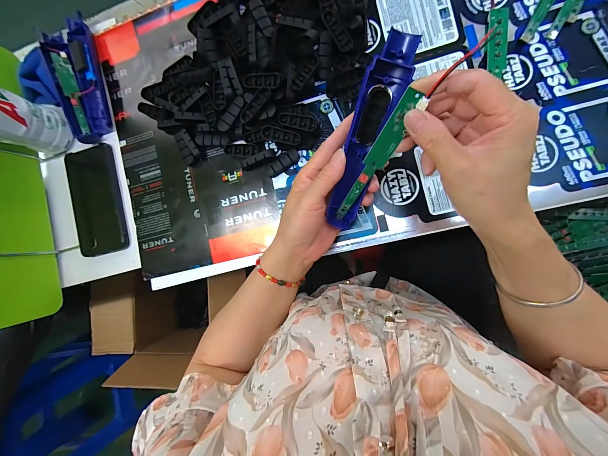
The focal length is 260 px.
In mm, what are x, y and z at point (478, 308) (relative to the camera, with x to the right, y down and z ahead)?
(258, 119, 392)

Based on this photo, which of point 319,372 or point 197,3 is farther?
point 197,3

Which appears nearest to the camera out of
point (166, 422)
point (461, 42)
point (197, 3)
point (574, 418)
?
point (574, 418)

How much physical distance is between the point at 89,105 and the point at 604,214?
845 millimetres

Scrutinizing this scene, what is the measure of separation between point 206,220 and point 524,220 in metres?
0.345

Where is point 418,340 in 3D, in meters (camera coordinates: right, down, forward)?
(0.090, 0.089, 0.209)

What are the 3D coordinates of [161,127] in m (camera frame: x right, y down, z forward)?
(-0.201, -0.142, 0.371)

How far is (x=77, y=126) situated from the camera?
38.6 cm

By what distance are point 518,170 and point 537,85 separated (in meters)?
0.199

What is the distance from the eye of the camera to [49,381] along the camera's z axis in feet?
2.994

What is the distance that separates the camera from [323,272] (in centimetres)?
54.7

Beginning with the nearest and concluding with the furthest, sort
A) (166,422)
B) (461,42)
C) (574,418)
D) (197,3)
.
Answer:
(574,418), (166,422), (461,42), (197,3)

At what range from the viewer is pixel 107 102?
0.392 m

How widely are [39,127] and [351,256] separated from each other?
791 mm

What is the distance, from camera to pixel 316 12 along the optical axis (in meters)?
0.315

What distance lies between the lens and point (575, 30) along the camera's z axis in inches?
11.41

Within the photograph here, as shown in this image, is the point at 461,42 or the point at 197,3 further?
the point at 197,3

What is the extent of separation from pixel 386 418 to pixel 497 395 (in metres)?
0.075

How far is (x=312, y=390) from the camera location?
0.633ft

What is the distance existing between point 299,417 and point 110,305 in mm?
973

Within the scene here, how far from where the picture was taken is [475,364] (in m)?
0.188

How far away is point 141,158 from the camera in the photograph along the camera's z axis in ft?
1.282

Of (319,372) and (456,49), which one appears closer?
(319,372)
